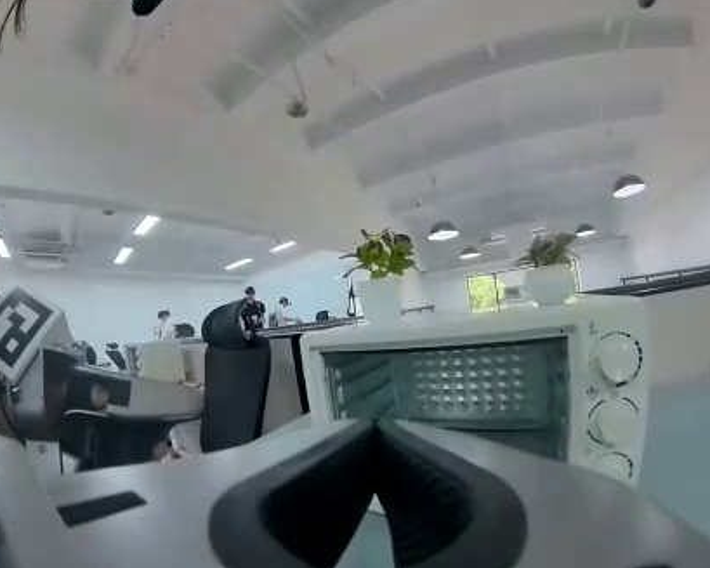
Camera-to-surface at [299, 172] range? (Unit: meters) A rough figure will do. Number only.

3.6

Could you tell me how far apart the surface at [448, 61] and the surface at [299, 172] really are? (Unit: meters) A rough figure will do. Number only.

2.4

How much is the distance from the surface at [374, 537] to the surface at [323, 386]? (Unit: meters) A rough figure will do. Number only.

0.2

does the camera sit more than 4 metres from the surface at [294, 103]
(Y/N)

N

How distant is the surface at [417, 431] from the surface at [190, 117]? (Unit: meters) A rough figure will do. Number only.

3.5

